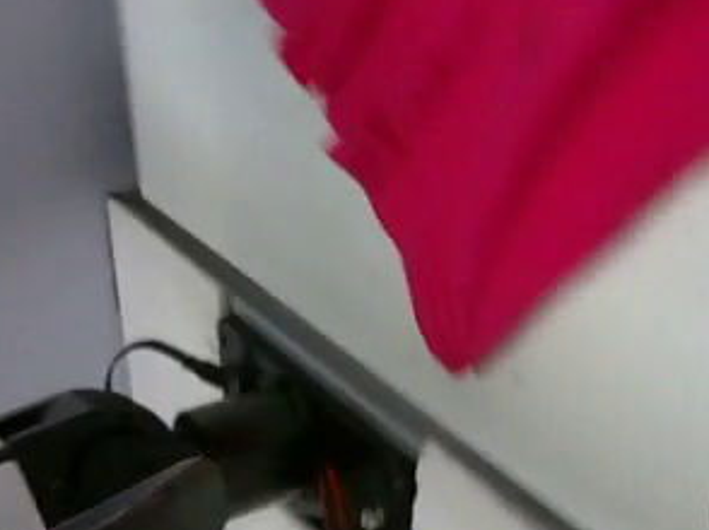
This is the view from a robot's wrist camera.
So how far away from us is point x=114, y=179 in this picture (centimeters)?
approx. 74.2 cm
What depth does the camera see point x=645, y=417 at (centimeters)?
approx. 30.1 cm
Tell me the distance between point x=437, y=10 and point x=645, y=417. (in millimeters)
approx. 164 mm
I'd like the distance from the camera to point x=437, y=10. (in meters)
approx. 0.353 m
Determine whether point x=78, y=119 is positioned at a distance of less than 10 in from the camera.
no
